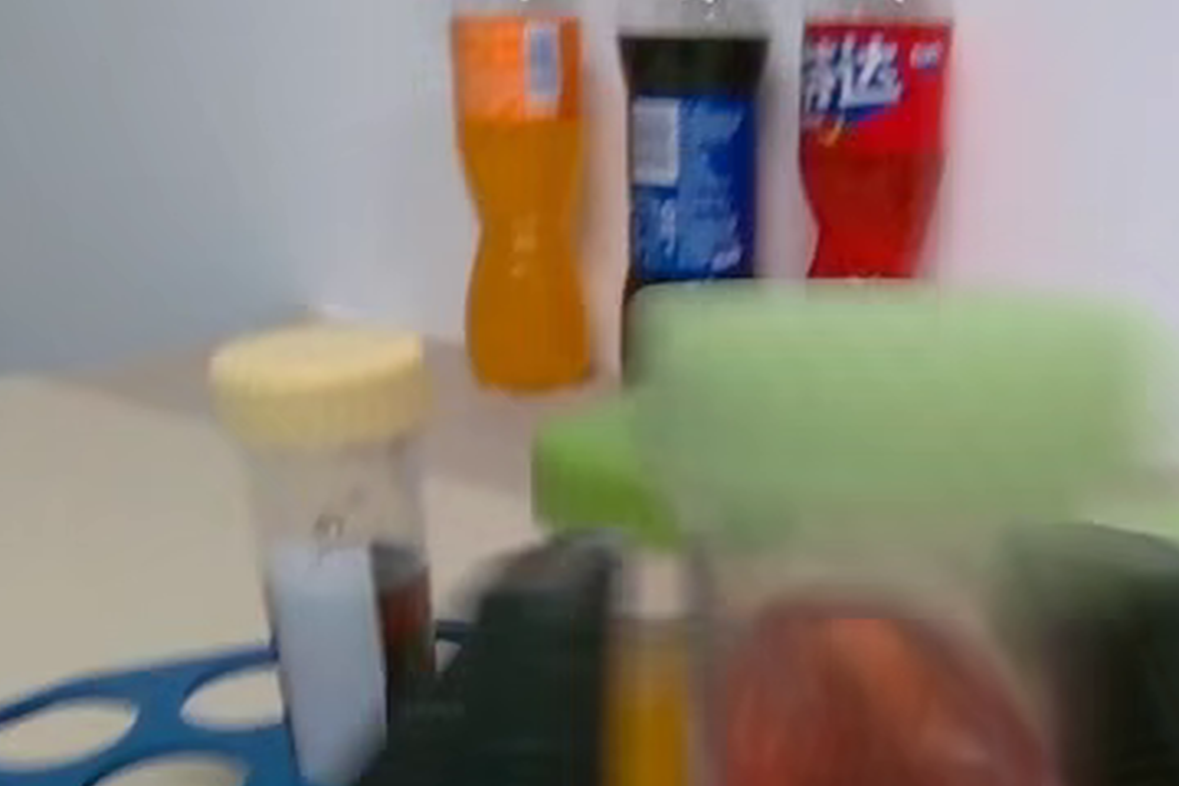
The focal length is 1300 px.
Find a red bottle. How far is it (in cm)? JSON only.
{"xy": [876, 50], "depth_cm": 51.3}
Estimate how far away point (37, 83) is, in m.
0.847
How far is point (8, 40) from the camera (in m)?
0.849
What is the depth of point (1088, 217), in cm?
53.4
